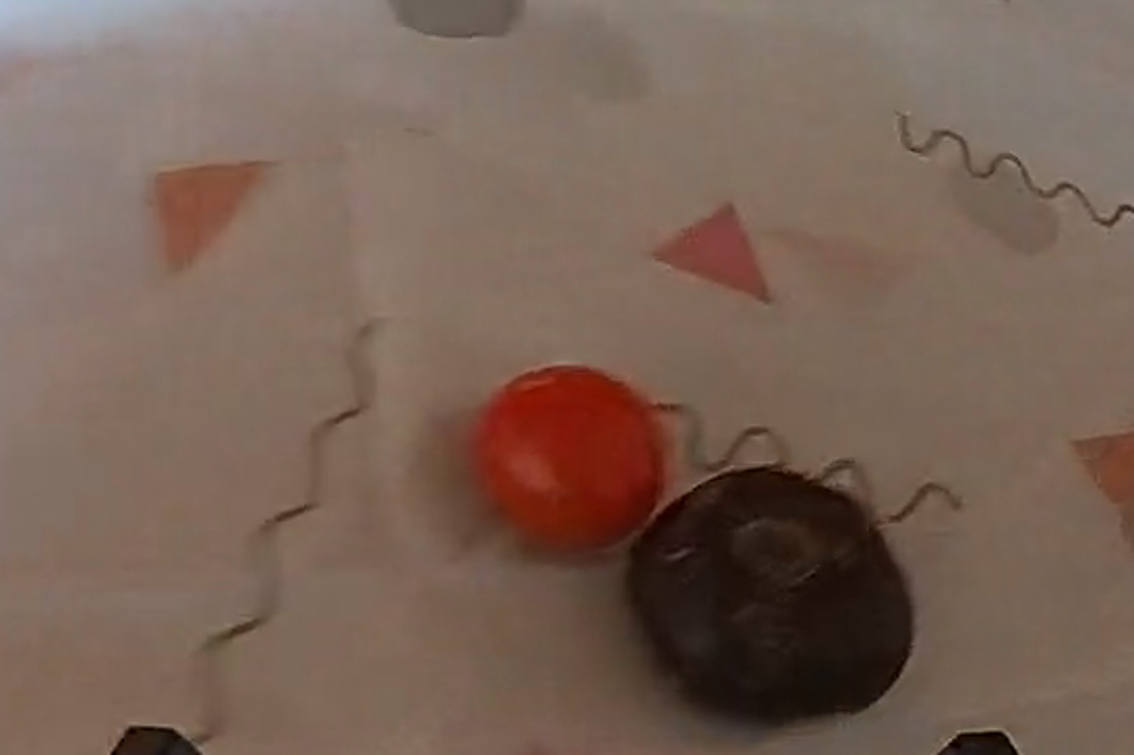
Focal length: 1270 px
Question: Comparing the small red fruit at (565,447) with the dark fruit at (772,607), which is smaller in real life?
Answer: The small red fruit

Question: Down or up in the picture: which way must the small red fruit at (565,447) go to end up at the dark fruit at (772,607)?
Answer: Down

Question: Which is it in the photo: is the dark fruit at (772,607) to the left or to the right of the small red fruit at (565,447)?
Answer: Right

